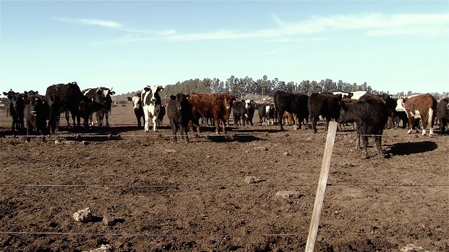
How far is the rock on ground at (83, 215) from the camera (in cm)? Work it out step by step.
Edge pixels: (73, 219), (92, 212)
Physical span ≈ 29.7 cm
Span in the image = √((92 − 73)² + (219 − 212)²) = 20 px
Focal length ≈ 400 px
Depth = focal length × physical span / span in the image = 400 × 29.7 / 20 = 594.0 cm
